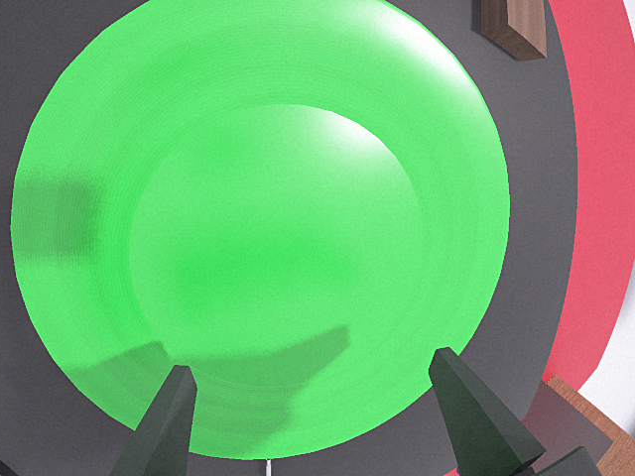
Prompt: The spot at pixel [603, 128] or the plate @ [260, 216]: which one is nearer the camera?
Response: The plate @ [260, 216], by the look of it.

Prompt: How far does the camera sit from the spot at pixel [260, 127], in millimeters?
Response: Maybe 120 mm.

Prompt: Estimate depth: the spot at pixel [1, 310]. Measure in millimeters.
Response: 101 mm or so.

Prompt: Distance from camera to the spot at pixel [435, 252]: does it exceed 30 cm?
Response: No

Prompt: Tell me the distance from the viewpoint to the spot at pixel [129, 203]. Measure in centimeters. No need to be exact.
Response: The camera is 11 cm from the spot at pixel [129, 203].

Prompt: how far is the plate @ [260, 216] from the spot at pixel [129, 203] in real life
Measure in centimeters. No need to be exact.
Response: roughly 6 cm

